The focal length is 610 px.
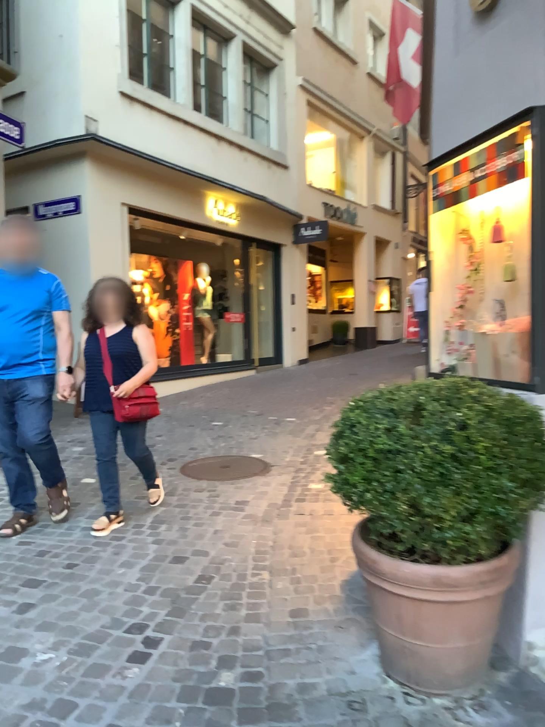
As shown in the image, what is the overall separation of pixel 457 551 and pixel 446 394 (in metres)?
0.50

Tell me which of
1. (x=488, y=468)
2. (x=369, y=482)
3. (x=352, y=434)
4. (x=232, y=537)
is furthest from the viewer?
(x=232, y=537)

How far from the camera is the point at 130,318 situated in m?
3.54

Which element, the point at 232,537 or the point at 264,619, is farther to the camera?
the point at 232,537

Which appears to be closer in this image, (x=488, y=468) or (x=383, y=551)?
(x=488, y=468)

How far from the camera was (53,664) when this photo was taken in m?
2.16

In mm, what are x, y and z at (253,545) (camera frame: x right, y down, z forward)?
(-100, 1014, 3234)

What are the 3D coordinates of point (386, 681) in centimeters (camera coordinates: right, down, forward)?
(38, 109, 202)

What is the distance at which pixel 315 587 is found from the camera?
272 cm

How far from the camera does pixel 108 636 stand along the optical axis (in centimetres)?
236

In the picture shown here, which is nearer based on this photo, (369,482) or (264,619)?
(369,482)

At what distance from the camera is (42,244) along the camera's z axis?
3518 mm

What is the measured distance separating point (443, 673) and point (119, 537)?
1.97 m

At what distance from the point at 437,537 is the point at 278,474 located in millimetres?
2862

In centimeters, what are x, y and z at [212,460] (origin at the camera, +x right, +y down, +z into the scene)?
(-48, 86, 498)

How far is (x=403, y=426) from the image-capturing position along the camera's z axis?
73.4 inches

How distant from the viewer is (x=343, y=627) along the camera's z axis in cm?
236

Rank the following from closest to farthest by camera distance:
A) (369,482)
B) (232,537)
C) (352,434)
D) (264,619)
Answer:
(369,482), (352,434), (264,619), (232,537)

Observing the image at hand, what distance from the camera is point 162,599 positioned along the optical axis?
2.66 m

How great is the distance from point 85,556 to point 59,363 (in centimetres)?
109

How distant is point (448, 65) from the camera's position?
2635 millimetres

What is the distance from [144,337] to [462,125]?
2018 millimetres

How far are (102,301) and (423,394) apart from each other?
2123mm
